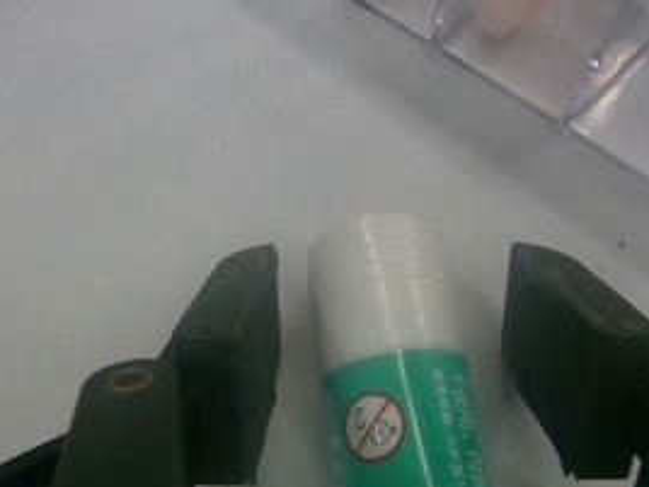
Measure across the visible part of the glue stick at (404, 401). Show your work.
True size ≈ 2.3 cm
Edge pixels: (327, 411), (472, 394)
Apparent size = √((472 − 327)² + (411 − 394)²) = 146 px
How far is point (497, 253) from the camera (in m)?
0.12
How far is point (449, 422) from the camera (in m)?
0.08
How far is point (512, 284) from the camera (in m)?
0.09
